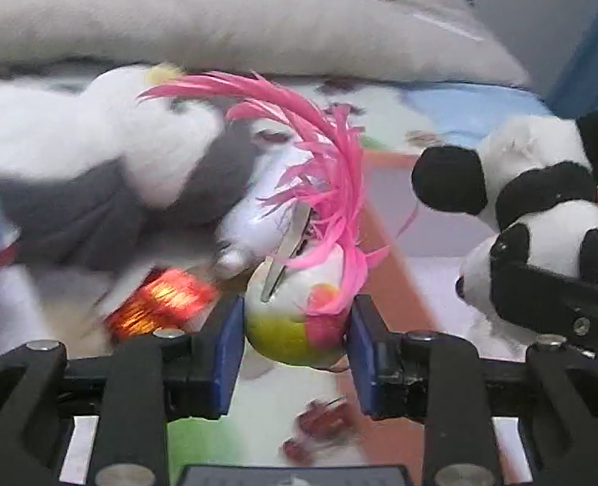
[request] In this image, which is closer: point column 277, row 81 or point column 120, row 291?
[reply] point column 120, row 291
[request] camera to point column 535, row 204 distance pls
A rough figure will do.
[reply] 19 centimeters
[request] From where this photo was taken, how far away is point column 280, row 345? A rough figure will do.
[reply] 15 centimeters
